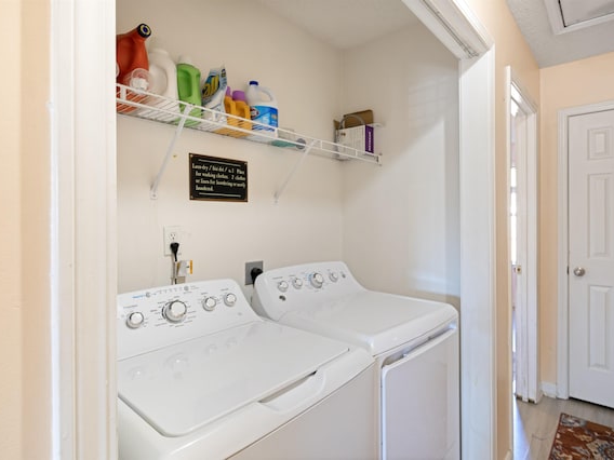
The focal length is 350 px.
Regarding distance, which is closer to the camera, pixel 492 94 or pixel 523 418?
pixel 492 94

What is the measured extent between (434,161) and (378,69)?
72 centimetres

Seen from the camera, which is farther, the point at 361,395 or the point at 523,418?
the point at 523,418

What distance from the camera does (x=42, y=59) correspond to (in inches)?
14.9

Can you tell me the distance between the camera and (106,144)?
1.39ft

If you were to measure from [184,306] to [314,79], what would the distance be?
157cm

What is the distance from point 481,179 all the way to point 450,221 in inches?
13.8

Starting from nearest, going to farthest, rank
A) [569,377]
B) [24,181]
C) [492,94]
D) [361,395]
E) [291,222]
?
[24,181] < [361,395] < [492,94] < [291,222] < [569,377]

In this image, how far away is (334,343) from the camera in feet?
3.74

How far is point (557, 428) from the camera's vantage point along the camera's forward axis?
2.15 meters

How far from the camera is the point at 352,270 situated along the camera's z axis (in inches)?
91.4

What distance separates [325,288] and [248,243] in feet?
1.53

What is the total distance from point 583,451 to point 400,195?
1760 mm

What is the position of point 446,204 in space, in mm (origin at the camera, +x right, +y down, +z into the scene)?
(778, -141, 1903)

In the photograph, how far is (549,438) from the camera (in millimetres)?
2044

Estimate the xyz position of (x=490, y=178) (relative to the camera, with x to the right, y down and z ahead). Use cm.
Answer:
(84, -24, 157)

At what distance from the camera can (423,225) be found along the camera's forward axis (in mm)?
2007

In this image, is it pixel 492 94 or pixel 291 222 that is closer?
pixel 492 94

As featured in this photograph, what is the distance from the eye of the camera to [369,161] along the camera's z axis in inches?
83.8

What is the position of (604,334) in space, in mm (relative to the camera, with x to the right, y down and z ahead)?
(2028, 710, 2313)

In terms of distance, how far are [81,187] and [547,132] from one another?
297 centimetres

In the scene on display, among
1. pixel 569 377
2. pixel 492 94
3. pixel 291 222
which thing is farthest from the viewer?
pixel 569 377

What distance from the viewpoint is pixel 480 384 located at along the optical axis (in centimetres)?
162
